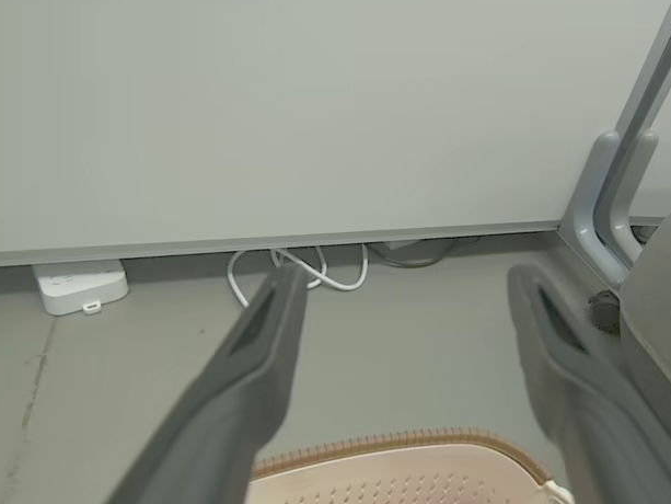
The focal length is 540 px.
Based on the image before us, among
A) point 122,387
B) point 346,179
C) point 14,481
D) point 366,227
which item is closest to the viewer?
point 14,481

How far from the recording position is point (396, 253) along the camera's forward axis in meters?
0.837

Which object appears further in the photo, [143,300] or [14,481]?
[143,300]

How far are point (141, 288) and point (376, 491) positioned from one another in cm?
44.0

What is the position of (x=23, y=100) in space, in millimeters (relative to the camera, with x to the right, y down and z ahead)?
(-295, -145, 553)

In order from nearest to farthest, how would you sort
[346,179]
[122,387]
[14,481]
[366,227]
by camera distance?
[14,481]
[122,387]
[346,179]
[366,227]

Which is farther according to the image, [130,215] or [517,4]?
[130,215]

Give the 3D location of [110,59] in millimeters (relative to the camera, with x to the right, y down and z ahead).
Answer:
(-213, -184, 544)

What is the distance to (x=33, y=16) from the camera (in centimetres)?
50.8

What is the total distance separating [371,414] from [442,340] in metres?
0.156

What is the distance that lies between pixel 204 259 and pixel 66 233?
7.39 inches

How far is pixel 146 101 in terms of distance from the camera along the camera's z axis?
0.575 m

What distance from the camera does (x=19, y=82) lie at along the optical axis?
0.542 meters

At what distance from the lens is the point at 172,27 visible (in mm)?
534

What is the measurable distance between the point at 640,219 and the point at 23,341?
3.027ft

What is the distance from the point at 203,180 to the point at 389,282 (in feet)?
0.993

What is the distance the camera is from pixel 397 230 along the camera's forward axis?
763 millimetres

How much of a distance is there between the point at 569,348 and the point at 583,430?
13 mm

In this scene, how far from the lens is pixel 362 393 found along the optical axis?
63.8cm

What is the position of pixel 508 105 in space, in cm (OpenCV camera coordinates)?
(22.3, -19.0, 66.4)

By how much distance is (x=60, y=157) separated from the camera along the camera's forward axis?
598 mm

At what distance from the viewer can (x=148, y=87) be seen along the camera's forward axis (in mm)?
567
